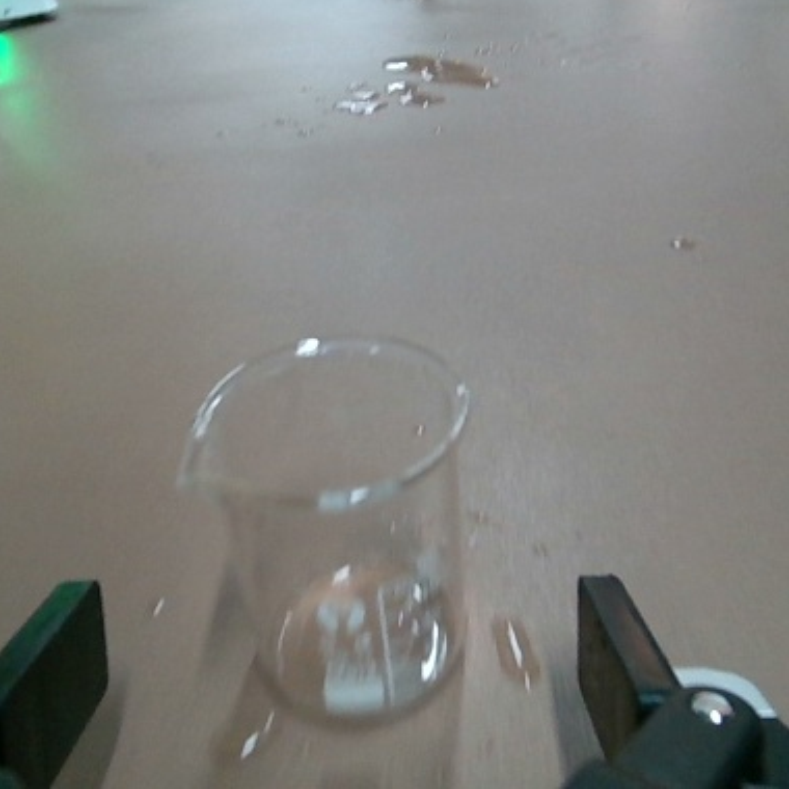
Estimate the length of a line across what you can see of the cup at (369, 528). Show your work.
Actual size ~ 5.9 cm
Endpoints: (228, 526), (458, 530)
Apparent size = sqrt((458 - 228)**2 + (530 - 526)**2) = 230 px
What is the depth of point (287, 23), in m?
0.91
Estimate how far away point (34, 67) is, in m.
0.79
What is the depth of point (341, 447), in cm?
23.1
